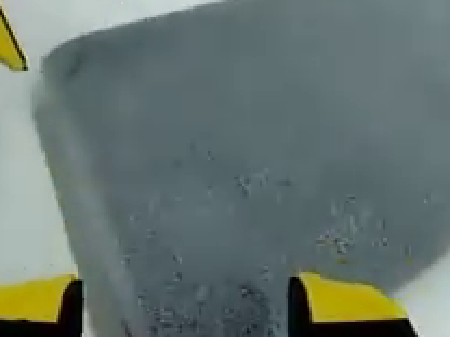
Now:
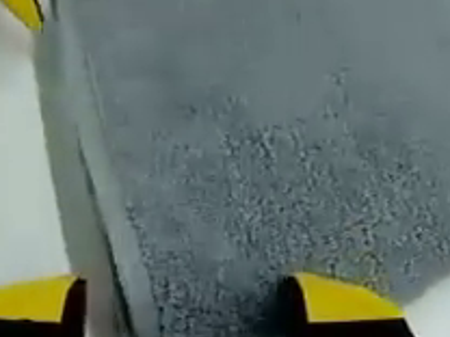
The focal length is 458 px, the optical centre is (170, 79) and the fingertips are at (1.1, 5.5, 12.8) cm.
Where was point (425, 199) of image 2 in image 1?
[388, 213]
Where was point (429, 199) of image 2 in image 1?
[393, 212]
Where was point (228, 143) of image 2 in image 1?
[208, 186]
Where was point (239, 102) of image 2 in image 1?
[216, 153]
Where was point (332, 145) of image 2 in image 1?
[300, 176]
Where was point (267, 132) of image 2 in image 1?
[242, 174]
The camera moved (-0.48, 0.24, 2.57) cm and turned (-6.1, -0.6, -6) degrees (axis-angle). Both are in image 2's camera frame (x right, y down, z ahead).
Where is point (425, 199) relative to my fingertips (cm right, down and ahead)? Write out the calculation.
Match in image 1: (388, 213)
Lens distortion: too large to triangulate
Estimated depth ≈ 13.8 cm
Right of the camera ≈ 8.9 cm
Down from the camera ≈ 4.2 cm
From the fingertips = (right, down, depth) - fingertips = (8.9, 4.2, 13.8) - (1.1, 5.5, 12.8) = (7.8, -1.3, 1.0) cm
Between the fingers? no
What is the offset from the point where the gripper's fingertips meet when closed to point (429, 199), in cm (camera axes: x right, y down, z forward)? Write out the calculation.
Match in image 1: (393, 212)
Lens distortion: too large to triangulate
Estimated depth ≈ 13.7 cm
Right of the camera ≈ 9.0 cm
Down from the camera ≈ 4.2 cm
From the fingertips = (right, down, depth) - fingertips = (9.0, 4.2, 13.7) - (1.1, 5.5, 12.8) = (7.9, -1.3, 0.9) cm
Between the fingers? no
